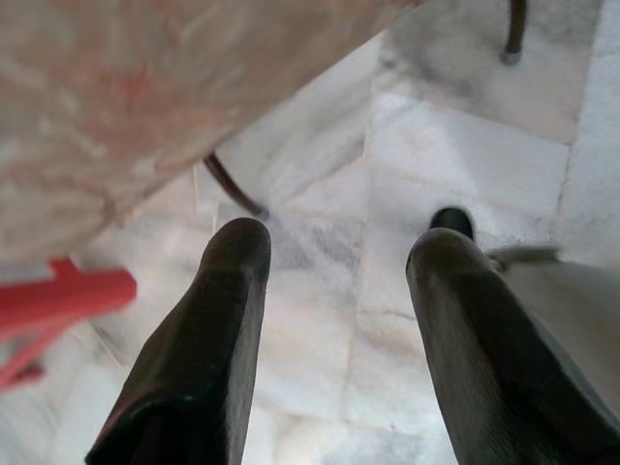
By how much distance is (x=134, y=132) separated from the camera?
0.352m

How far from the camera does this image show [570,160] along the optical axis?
1.934ft

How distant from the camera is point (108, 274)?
0.707 meters

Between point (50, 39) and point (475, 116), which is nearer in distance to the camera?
point (50, 39)

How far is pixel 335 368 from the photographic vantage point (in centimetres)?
68.7

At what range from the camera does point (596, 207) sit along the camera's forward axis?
58.9 cm

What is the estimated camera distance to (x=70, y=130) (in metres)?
0.303

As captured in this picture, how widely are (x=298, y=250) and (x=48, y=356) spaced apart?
1.951 ft

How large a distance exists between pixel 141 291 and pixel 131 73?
22.11 inches

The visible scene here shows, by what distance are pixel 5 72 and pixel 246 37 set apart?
0.165 m

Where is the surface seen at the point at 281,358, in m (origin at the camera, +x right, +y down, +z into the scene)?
(-0.058, 0.224, 0.705)

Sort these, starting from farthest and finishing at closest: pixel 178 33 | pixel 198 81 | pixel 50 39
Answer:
pixel 198 81 > pixel 178 33 > pixel 50 39

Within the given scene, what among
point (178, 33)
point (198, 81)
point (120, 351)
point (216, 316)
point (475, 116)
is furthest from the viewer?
point (120, 351)

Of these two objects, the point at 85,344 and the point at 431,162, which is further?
the point at 85,344

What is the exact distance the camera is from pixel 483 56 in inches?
23.46

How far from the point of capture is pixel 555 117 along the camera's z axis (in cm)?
58.8

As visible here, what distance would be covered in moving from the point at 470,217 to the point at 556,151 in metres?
0.158

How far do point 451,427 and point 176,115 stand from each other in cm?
35.8

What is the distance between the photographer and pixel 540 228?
605 mm

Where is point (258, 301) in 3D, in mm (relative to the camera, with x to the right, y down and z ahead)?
(-12, 14, 84)

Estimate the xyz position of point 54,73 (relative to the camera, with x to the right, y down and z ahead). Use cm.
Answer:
(-16.2, -10.1, 24.4)

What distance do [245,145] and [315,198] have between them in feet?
0.501

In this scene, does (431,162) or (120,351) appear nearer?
(431,162)
